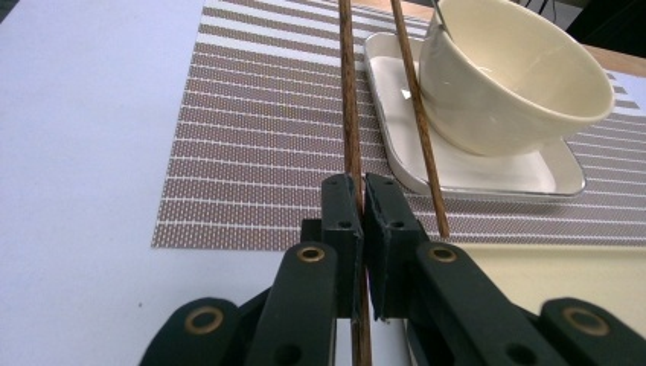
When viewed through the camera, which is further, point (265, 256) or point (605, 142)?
point (605, 142)

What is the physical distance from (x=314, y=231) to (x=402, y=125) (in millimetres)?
168

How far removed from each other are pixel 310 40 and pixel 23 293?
0.771 feet

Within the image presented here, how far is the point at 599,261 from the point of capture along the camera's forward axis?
0.687 ft

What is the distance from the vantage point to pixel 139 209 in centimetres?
15.5

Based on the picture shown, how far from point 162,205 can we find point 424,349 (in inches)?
5.34

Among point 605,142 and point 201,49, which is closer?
point 201,49

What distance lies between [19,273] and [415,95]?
22.3cm

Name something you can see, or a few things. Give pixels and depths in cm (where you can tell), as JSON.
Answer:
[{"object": "striped woven placemat", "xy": [252, 153], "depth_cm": 19.0}, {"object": "thin dark-brown wooden chopstick", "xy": [351, 115]}, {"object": "cream ceramic bowl", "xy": [509, 84]}]

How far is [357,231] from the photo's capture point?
0.257 feet

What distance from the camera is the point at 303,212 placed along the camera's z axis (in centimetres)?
17.7

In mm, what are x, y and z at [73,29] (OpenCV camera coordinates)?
(-159, -98, 209)

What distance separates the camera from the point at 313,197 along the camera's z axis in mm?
184

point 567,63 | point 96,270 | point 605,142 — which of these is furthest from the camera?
point 605,142

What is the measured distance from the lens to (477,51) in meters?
0.252

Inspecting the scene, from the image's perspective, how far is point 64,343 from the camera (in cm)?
12.1

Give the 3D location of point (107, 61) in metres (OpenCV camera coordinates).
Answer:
(-0.133, -0.074, 0.201)

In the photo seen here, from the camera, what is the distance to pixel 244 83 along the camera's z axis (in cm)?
22.0
